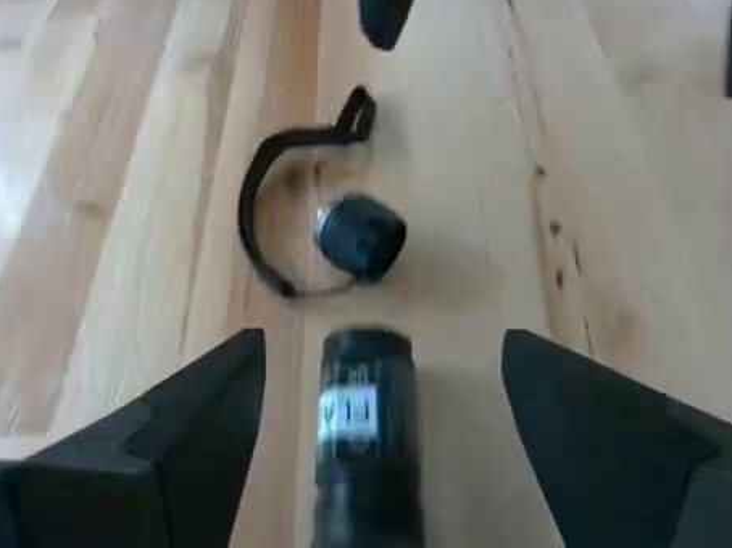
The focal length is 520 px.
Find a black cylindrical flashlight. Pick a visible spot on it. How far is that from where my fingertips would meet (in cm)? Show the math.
Where the fingertips would meet: at (383, 353), depth: about 11.0 cm
Black cylindrical flashlight: at (368, 516), depth: about 12.6 cm
Ahead = object depth - fingertip depth = 12.6 - 11.0 = 1.6 cm
Right of the fingertips: about -0.2 cm
Down from the fingertips: about 4.2 cm
Distance = sqrt(ahead^2 + right^2 + down^2) = sqrt(1.6^2 + (-0.2)^2 + 4.2^2) = 4.5 cm
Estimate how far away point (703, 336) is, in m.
0.163
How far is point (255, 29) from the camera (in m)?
0.289
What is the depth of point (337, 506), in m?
0.129
